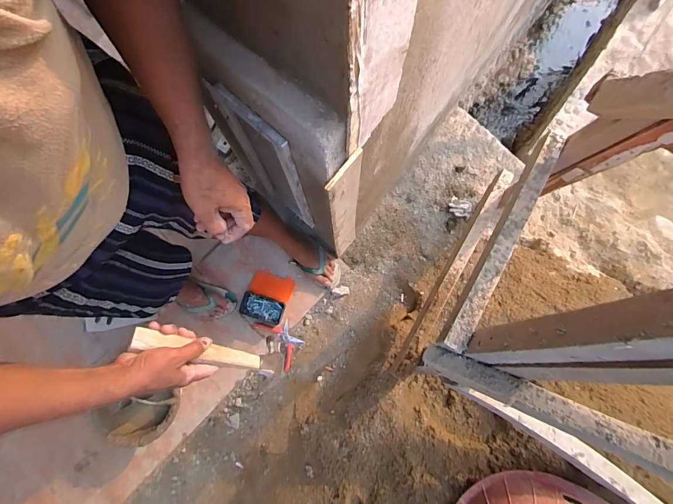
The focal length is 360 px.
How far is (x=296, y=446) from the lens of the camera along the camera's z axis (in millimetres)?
1161

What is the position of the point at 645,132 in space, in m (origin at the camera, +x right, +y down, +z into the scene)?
(0.492, -0.191, 0.580)

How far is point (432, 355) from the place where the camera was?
0.698 m

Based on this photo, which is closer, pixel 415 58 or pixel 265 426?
pixel 415 58

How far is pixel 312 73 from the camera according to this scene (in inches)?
18.82

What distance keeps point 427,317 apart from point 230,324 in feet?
2.136

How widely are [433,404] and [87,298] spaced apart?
3.009ft

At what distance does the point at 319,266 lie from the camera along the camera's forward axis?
123.1 cm

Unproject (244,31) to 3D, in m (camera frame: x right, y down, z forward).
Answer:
(-0.131, -0.313, 0.517)

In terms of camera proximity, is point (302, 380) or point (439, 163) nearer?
point (302, 380)

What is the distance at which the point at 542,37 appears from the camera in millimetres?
1996

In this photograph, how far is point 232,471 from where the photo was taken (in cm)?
118.0

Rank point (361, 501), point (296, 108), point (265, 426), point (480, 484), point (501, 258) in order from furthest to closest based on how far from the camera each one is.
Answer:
point (265, 426) > point (361, 501) > point (480, 484) > point (501, 258) > point (296, 108)

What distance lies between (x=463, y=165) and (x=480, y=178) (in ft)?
0.280

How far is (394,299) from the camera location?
4.178 ft

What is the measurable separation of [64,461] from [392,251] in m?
1.274

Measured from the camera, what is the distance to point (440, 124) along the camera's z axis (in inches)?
54.67

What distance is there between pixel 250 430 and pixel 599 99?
1.273m

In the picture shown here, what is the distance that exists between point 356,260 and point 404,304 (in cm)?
22.8

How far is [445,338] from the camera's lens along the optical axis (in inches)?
26.10

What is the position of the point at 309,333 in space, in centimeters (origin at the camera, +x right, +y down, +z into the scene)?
(-9.5, 28.5, 127.3)

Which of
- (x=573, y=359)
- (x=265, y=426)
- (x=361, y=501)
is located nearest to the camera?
(x=573, y=359)

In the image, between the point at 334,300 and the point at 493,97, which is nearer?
the point at 334,300
